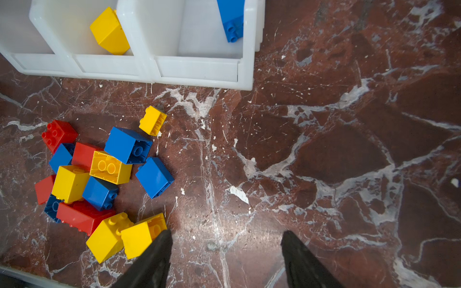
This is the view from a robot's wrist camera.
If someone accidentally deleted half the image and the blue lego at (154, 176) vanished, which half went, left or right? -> Left
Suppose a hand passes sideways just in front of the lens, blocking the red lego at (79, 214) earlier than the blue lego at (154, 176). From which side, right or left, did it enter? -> Left
